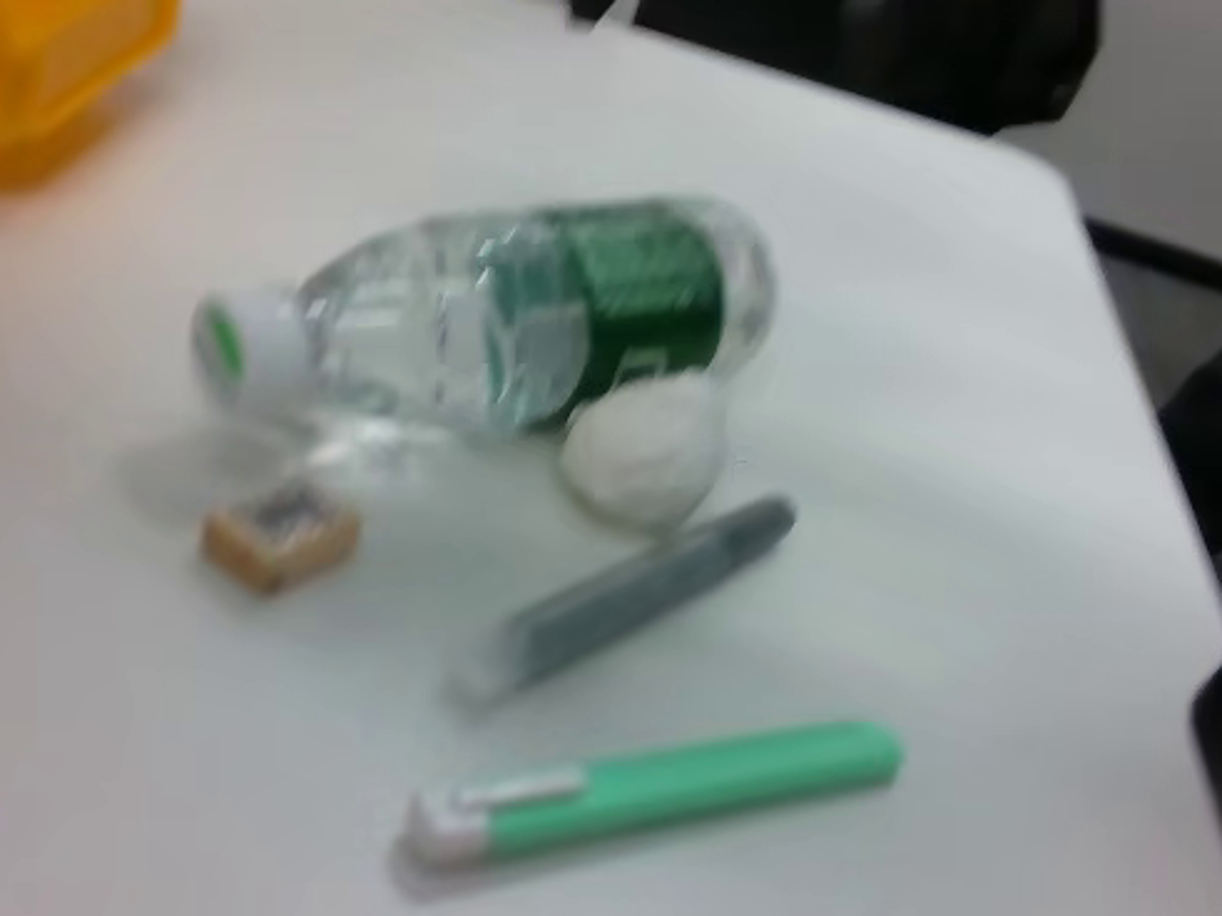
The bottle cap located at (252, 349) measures 2.7 centimetres across.
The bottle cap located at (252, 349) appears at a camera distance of 36.3 centimetres.
